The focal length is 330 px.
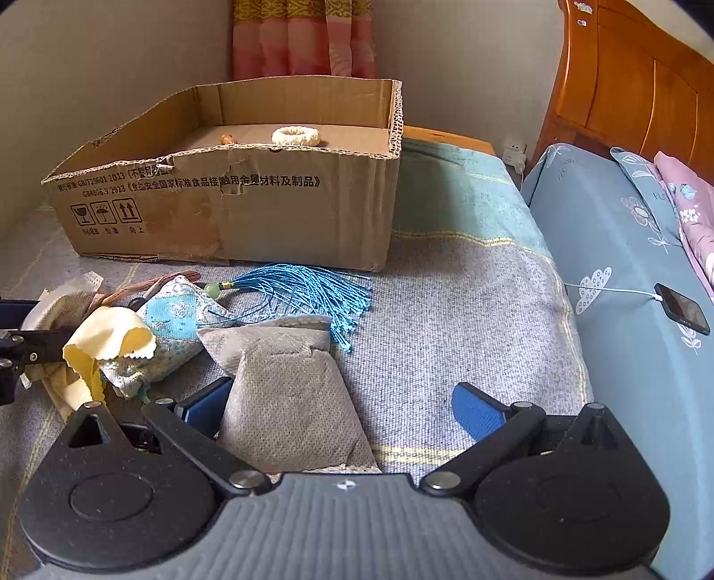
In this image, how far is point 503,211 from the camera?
261mm

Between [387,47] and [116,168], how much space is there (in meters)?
1.094

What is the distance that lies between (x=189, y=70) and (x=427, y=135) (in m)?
0.535

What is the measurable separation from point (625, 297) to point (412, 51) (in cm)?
97.8

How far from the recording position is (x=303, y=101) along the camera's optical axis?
331mm

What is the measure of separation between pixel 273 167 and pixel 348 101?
24.8 cm

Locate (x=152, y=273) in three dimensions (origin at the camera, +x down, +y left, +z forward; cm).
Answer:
(-2.3, 13.4, 20.1)

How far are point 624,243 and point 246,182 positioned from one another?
2.194 ft

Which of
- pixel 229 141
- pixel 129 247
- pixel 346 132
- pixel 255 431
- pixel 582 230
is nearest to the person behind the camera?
pixel 255 431

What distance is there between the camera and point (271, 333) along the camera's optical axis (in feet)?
0.454

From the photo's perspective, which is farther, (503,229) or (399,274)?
(503,229)

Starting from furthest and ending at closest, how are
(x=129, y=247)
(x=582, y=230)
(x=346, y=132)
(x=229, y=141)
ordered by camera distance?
1. (x=582, y=230)
2. (x=346, y=132)
3. (x=229, y=141)
4. (x=129, y=247)

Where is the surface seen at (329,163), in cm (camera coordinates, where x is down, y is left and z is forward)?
(-6.7, 0.8, 14.5)

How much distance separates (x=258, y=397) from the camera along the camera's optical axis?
0.116 meters

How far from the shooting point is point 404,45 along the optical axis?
84.3 centimetres

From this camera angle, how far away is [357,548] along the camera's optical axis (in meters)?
0.041

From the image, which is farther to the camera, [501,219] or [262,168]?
[501,219]

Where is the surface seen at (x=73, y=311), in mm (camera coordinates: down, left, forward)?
(3, 159, 145)

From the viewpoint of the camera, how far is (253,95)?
0.327 meters

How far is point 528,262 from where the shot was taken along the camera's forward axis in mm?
211

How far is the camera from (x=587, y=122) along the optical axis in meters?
0.717

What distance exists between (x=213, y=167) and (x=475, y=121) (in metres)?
1.172

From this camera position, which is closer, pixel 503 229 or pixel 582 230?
pixel 503 229
